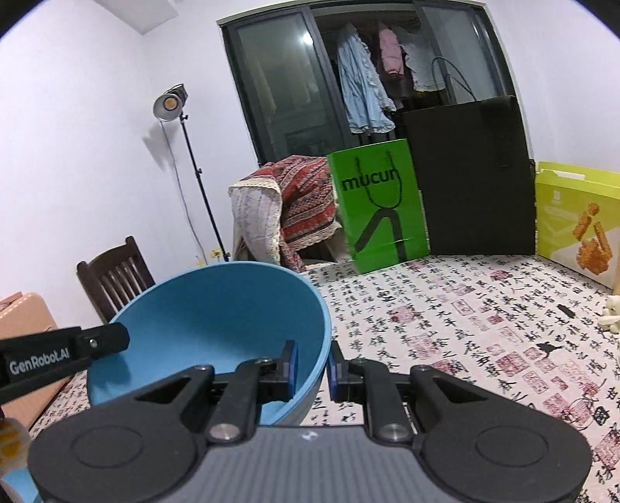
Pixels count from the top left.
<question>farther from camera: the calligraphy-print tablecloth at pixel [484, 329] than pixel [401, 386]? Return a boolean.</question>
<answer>True</answer>
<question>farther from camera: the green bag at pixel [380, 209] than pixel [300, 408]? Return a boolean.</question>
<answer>True</answer>
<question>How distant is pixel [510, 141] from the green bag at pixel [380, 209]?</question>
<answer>~33.0 cm.</answer>
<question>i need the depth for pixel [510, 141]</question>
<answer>~42.1 cm.</answer>
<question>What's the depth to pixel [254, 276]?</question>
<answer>~19.5 cm.</answer>
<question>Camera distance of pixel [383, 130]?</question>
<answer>~239.9 cm.</answer>
